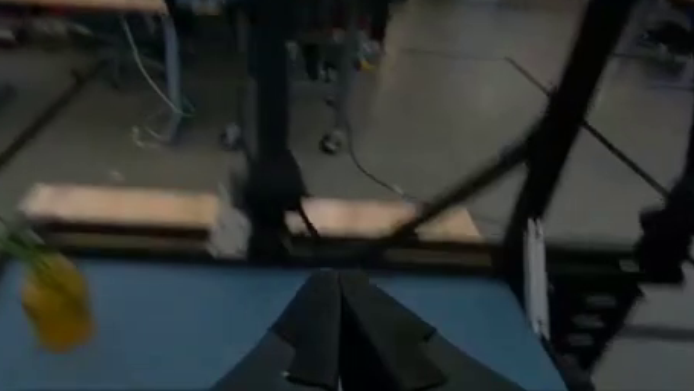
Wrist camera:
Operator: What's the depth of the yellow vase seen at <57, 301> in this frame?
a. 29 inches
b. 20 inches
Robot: b. 20 inches
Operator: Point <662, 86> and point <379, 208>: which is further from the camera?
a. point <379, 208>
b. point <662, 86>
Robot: b. point <662, 86>
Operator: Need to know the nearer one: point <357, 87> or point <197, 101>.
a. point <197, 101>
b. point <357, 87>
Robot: a. point <197, 101>
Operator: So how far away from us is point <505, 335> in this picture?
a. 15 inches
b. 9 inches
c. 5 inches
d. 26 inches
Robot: d. 26 inches
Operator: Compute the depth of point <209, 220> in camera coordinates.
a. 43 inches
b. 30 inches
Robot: b. 30 inches
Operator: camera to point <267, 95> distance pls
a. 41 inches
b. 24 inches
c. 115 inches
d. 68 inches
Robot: b. 24 inches
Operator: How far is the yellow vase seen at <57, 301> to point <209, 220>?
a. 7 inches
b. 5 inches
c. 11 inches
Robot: c. 11 inches
